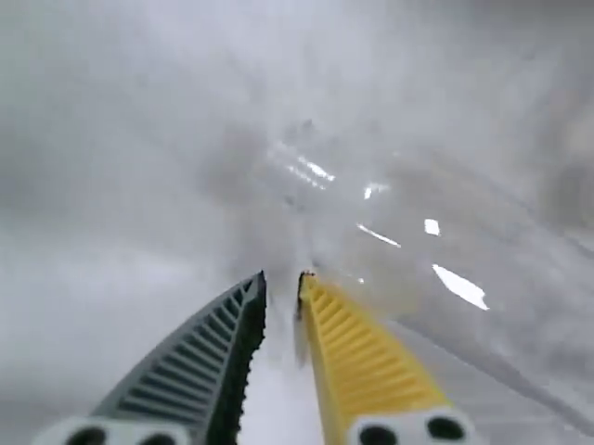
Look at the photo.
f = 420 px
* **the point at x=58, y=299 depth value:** 13.8 centimeters
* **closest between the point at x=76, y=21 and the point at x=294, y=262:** the point at x=76, y=21
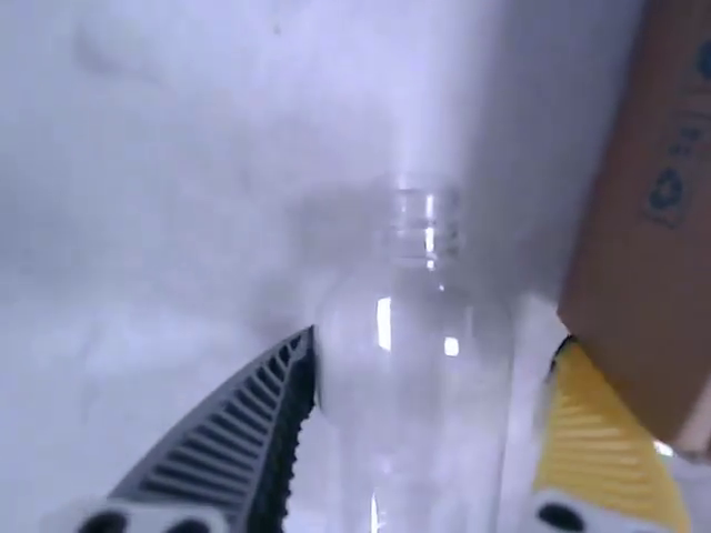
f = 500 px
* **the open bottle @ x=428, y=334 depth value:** 12.2 centimeters
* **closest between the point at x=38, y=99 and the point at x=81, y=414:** the point at x=38, y=99
